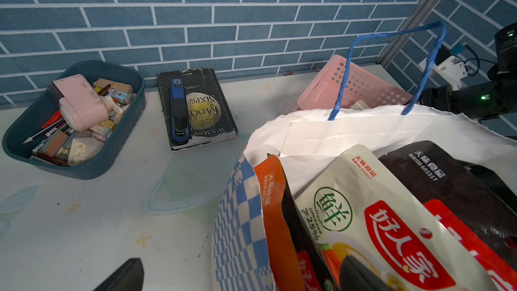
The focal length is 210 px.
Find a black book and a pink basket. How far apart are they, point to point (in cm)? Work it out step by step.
Black book: at (213, 127), depth ≈ 45.5 cm
Pink basket: at (366, 88), depth ≈ 51.9 cm
Offset across the image ≈ 39.1 cm
Depth offset = 51.9 - 45.5 = 6.4 cm
Distance = √(offset across the image² + depth offset²) = √(39.1² + 6.4²) = 39.6 cm
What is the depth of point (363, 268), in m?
0.081
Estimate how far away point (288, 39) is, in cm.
56.3
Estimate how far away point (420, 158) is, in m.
0.189
